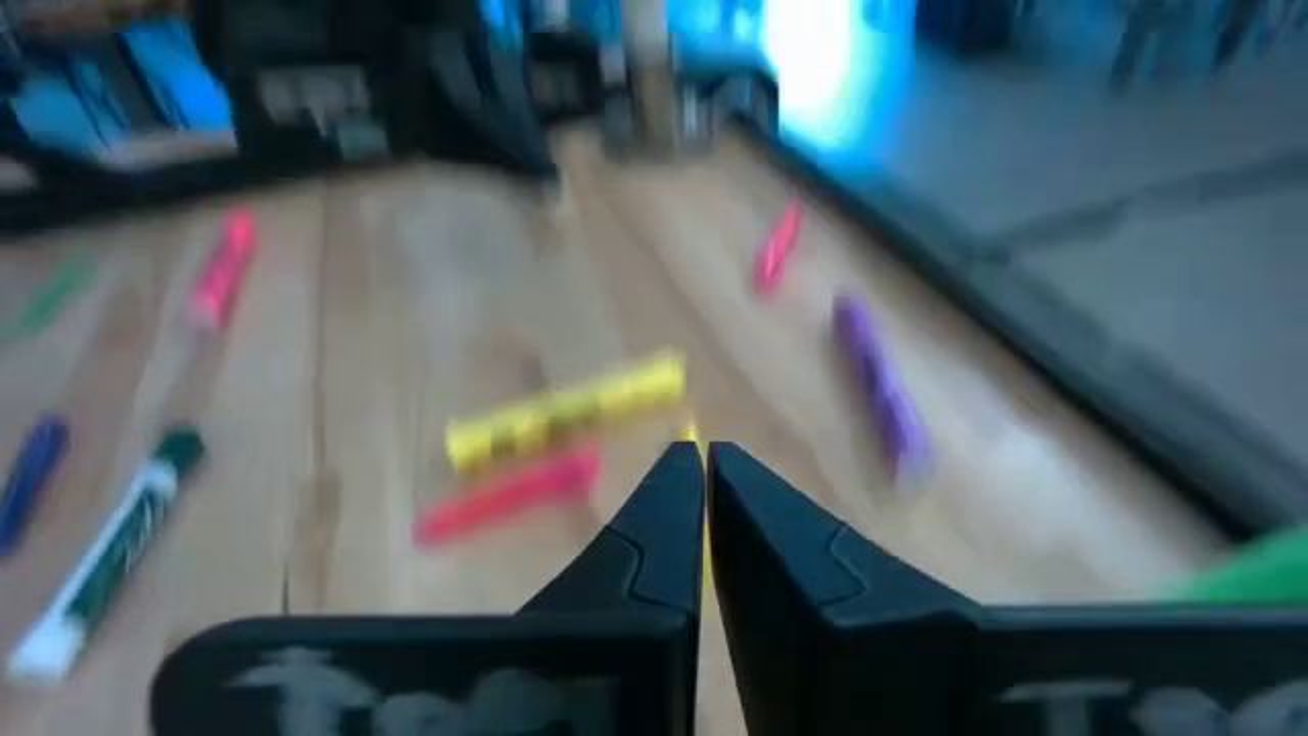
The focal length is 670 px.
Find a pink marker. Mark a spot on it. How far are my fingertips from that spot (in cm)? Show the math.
Where the fingertips would meet: pixel (714, 476), depth ≈ 10.9 cm
Pink marker: pixel (556, 479), depth ≈ 29.7 cm
Ahead = object depth - fingertip depth = 29.7 - 10.9 = 18.8 cm
Right of the fingertips ≈ -5.2 cm
Down from the fingertips ≈ 3.4 cm
Straight-line distance = √(ahead² + right² + down²) = √(18.8² + (-5.2)² + 3.4²) = 19.8 cm
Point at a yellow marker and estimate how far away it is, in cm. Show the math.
Pixel: (524, 428)
Edge pixels: (449, 451), (686, 373)
Size in pixels = √((686 - 449)² + (451 - 373)²) = 250 px
Real size ≈ 12.0 cm
Distance from the camera = focal length × real size / size in pixels = 670 × 12.0 / 250 = 32.2 cm
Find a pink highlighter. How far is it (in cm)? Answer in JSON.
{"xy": [229, 262], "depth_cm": 44.8}
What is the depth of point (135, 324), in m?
0.42
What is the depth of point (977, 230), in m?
2.01
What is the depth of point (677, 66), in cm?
54.6
